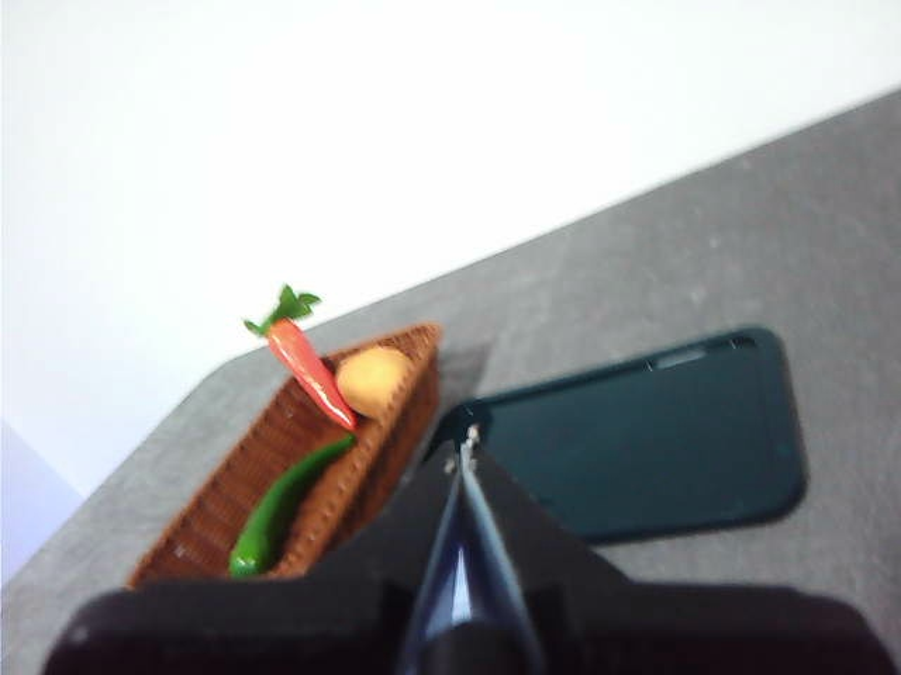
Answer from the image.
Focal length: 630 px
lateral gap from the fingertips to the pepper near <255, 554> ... 15.2 centimetres to the left.
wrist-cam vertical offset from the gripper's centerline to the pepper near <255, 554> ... 24.8 centimetres down.
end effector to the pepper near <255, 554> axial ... 27.4 centimetres.
